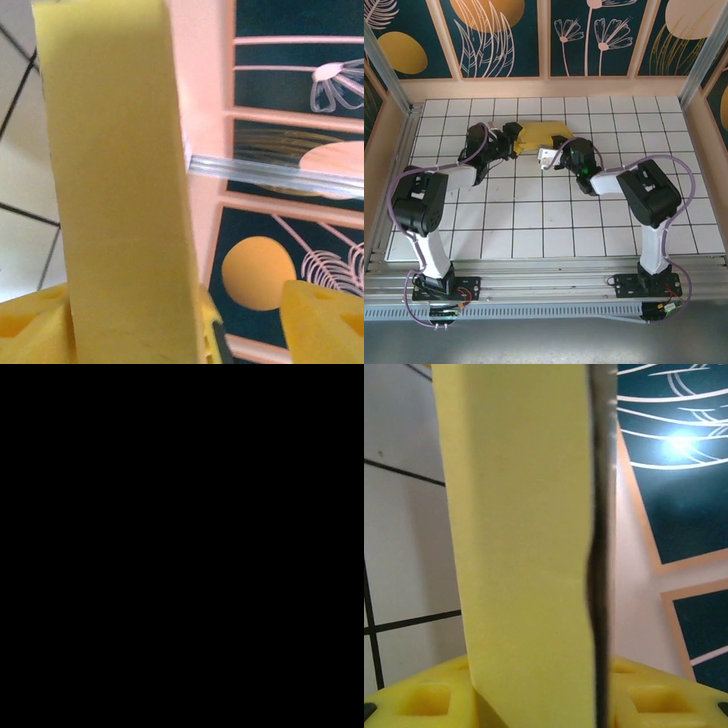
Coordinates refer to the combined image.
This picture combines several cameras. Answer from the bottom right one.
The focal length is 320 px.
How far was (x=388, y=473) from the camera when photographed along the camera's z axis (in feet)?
0.67

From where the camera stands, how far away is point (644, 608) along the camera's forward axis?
0.39m

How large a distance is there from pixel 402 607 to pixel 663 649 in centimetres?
31.0

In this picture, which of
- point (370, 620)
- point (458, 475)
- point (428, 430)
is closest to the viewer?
point (458, 475)

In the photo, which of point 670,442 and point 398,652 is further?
point 670,442

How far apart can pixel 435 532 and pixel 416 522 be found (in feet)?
0.06

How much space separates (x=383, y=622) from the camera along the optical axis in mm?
172

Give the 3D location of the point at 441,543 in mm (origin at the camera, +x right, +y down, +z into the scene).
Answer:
(-75, -1, 230)

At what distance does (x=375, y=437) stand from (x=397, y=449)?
17 mm

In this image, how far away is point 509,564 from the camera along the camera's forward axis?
5.3cm

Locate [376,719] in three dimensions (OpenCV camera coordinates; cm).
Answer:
(-3.1, 3.2, 5.8)

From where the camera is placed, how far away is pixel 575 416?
4.7 centimetres

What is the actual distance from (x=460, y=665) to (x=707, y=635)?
0.35 meters

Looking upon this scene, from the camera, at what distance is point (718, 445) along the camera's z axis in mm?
371

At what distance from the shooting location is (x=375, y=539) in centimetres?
18.3

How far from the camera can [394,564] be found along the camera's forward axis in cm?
18.9

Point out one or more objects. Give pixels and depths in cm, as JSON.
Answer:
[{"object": "yellow panel", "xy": [520, 530], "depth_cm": 5.2}]

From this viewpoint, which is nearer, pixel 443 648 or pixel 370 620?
pixel 370 620
